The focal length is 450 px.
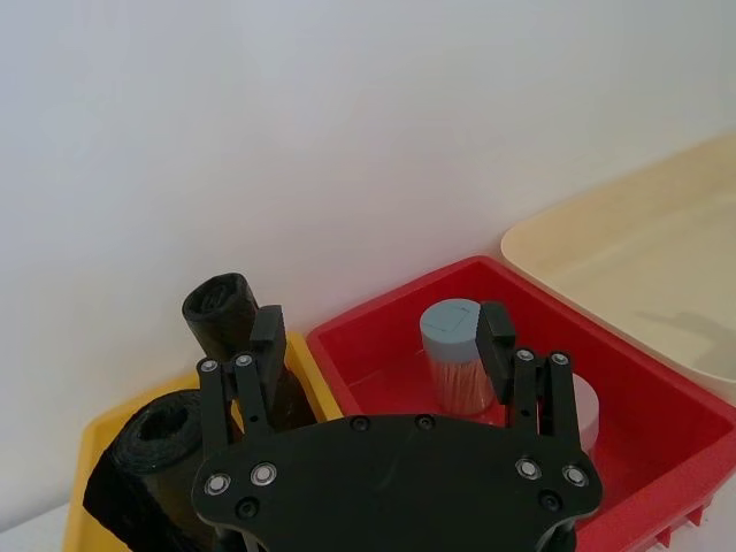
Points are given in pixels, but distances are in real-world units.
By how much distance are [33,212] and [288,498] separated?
0.274m

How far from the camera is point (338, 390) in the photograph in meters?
0.315

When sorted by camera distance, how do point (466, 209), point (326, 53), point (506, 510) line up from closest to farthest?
1. point (506, 510)
2. point (326, 53)
3. point (466, 209)

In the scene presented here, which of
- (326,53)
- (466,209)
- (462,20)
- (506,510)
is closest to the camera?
(506,510)

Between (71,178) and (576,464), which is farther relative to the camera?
(71,178)

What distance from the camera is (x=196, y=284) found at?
0.337 meters

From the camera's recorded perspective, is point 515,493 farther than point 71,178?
No

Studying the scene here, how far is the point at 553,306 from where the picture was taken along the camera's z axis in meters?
0.339

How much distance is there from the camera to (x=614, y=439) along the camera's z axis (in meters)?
0.306

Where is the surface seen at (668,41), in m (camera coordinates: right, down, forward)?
(0.295, -0.230, 0.438)

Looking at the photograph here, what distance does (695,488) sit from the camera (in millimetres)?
213

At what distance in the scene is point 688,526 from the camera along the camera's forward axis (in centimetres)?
26.6

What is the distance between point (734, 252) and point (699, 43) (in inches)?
8.48

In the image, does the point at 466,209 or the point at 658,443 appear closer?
the point at 658,443

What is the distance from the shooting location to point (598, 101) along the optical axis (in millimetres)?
434

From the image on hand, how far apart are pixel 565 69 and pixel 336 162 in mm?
233

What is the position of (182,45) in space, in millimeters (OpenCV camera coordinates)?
(-116, -145, 281)

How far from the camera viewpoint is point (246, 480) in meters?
0.105

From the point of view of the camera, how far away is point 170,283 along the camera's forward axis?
0.328 m

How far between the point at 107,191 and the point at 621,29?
0.454 m

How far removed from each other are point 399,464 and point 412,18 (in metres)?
0.331

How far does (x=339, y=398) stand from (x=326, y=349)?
0.080 m

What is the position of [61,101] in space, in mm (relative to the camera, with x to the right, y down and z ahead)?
(-181, -104, 265)
